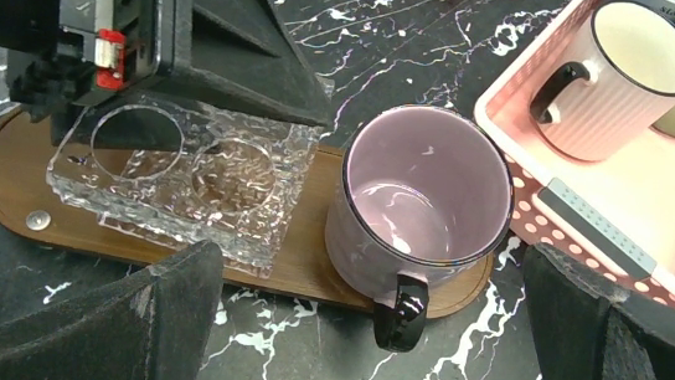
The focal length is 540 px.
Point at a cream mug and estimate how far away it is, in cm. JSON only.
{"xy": [628, 73], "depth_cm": 37.2}
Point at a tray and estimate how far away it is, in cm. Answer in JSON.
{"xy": [15, 153], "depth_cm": 30.3}
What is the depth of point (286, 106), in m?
0.208
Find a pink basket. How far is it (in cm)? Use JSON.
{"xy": [669, 216], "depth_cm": 44.2}
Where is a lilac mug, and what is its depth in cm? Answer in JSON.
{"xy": [421, 209], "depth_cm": 34.8}
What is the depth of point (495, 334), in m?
0.361
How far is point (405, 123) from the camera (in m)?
0.286
